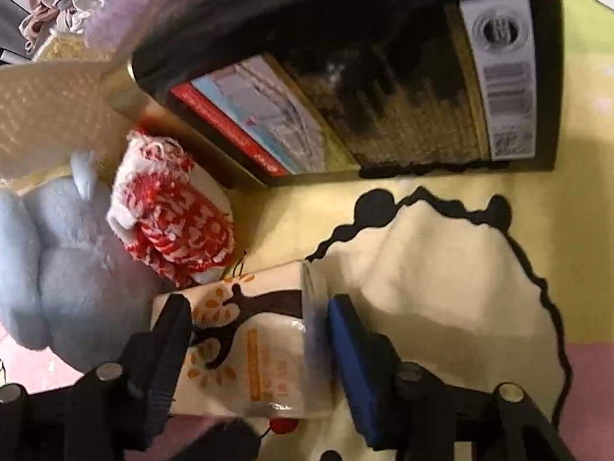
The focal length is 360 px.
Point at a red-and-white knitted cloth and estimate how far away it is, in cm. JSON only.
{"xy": [174, 213], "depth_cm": 11.9}
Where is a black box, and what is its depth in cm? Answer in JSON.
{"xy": [377, 28], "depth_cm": 6.6}
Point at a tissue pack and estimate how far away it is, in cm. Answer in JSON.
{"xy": [255, 346], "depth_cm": 10.6}
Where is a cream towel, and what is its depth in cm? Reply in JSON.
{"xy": [41, 120], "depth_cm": 11.9}
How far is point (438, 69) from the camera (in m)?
0.070
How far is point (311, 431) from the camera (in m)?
0.106
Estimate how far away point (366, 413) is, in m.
0.067
